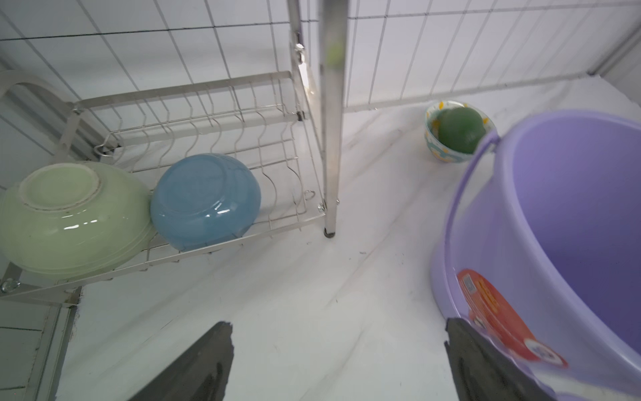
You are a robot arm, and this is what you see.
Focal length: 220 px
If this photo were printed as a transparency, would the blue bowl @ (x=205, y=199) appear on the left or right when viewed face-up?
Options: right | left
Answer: left
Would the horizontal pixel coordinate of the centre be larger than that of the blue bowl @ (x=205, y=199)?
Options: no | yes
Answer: yes
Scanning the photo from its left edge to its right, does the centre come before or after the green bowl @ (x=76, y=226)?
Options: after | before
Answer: after
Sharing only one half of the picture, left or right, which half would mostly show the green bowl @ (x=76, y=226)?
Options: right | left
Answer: left
